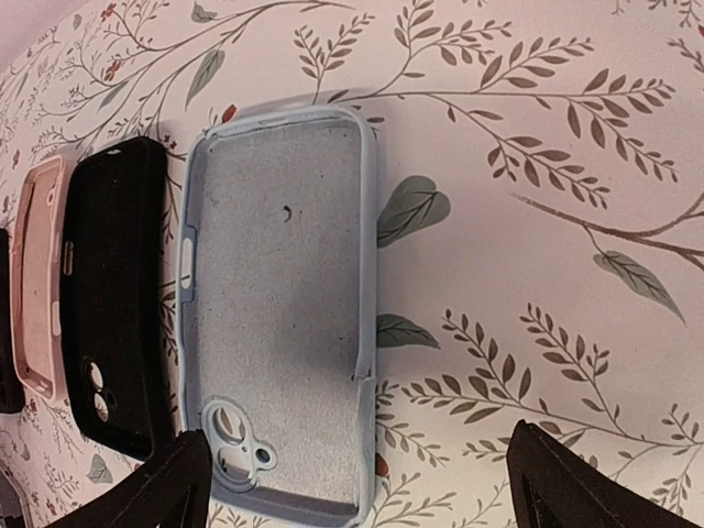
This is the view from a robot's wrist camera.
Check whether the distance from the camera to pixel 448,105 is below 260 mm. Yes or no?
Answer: Yes.
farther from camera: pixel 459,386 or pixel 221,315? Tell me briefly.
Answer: The farther one is pixel 221,315.
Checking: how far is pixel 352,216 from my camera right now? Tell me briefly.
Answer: 126 mm or so.
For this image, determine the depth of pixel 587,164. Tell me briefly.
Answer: I'd estimate 103 mm.
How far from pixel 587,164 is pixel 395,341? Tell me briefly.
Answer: Looks like 87 mm.
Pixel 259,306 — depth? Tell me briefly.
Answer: It's 135 mm away.
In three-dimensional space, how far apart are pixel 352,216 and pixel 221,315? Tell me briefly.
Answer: I get 64 mm.
